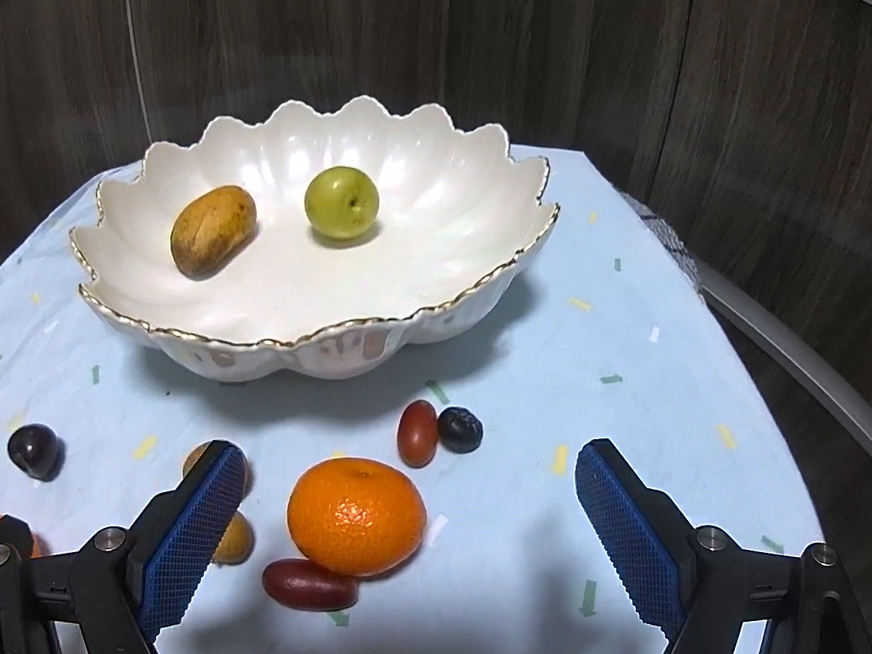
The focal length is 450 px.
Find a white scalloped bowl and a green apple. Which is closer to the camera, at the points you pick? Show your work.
White scalloped bowl: at (466, 217), depth ≈ 30.0 cm
Green apple: at (339, 197), depth ≈ 27.1 cm
Comparison: 27.1 < 30.0
Closer to the camera: green apple
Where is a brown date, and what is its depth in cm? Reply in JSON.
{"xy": [302, 584], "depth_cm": 13.2}
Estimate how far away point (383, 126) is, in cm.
34.6
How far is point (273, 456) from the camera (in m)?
0.18
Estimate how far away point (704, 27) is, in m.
0.28
